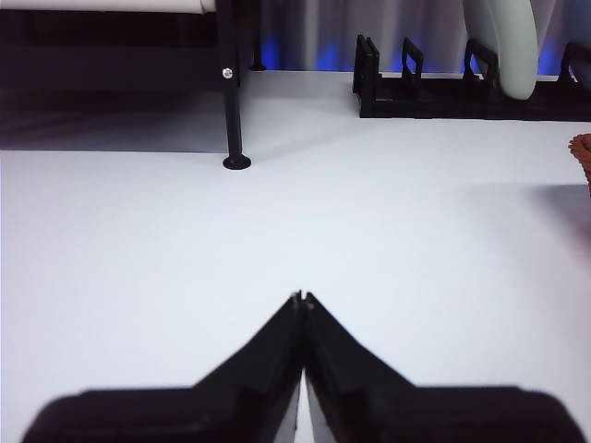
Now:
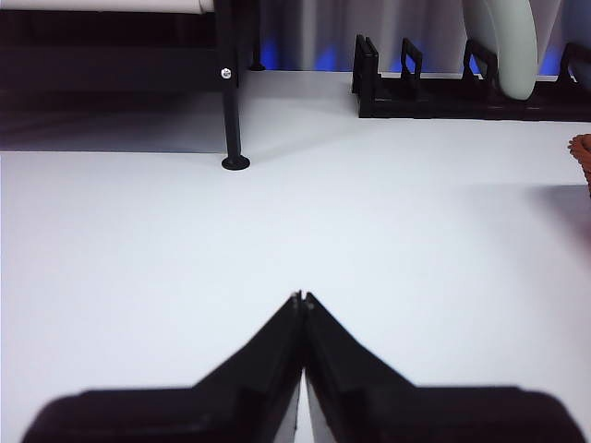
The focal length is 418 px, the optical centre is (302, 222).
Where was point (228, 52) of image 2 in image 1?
[229, 52]
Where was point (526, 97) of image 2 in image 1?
[527, 97]
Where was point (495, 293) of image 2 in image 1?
[496, 293]
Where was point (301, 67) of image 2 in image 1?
[302, 67]
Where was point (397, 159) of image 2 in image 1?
[398, 158]
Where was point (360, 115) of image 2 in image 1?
[361, 115]
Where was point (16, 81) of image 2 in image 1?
[17, 81]
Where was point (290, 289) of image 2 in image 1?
[290, 289]
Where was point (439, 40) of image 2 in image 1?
[439, 39]
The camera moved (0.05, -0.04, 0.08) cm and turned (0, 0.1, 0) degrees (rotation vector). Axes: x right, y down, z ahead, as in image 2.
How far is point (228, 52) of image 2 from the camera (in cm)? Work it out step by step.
Same point in image 1: (229, 52)
Lens distortion: small
Without the rotation = (229, 52) rotated by (0, -0.1, 0) degrees = (228, 52)
Parallax in x = 228 - 228 = 0 px, too small to triangulate
Depth ≈ 36.5 cm
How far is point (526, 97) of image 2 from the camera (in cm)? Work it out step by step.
Same point in image 1: (527, 97)
Lens distortion: small
Without the rotation = (527, 97) rotated by (0, -0.1, 0) degrees = (526, 97)
Parallax in x = 526 - 526 = 0 px, too small to triangulate
Depth ≈ 54.0 cm
